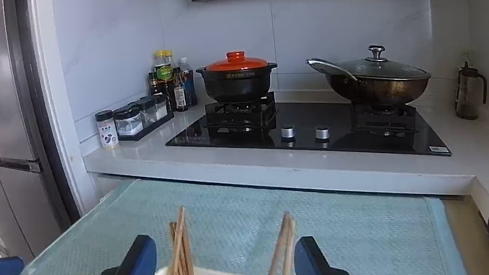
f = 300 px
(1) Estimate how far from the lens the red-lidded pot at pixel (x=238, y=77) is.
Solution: Roughly 82.8 centimeters.
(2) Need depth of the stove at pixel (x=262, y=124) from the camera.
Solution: Roughly 86.5 centimeters.
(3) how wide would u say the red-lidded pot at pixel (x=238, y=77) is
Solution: Roughly 21.0 centimeters.
